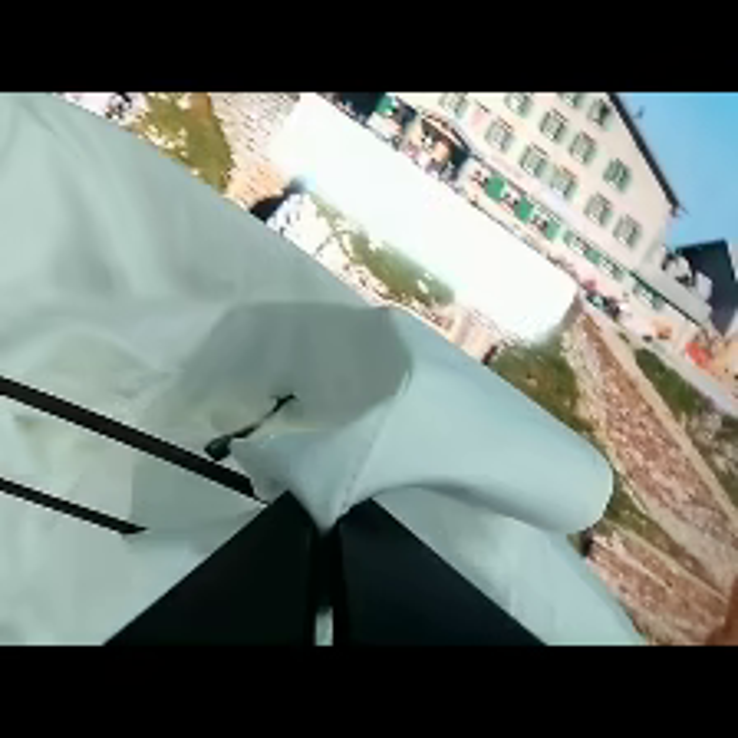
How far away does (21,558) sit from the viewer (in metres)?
0.426

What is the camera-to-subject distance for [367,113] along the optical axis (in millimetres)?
470

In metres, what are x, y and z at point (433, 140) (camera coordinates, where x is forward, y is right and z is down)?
(0.479, 0.071, -0.171)

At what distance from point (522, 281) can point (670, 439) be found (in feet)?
0.501

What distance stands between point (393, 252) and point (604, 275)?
0.147 m

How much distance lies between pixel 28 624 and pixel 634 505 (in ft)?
1.288

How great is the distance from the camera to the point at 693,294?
51.8 cm

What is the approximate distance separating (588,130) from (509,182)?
6.7cm

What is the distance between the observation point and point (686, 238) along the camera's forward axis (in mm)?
516

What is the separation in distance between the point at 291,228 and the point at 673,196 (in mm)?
264

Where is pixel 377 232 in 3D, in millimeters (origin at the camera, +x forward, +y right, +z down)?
(473, 36, -111)

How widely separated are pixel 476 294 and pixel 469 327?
22mm

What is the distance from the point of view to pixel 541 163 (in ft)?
1.623

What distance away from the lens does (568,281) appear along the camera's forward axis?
50.0cm

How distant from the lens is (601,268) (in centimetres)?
50.5

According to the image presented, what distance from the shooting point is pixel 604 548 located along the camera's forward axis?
1.681 feet

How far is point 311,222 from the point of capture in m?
0.464

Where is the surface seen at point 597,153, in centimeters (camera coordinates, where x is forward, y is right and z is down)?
(50.2, 18.4, -17.0)
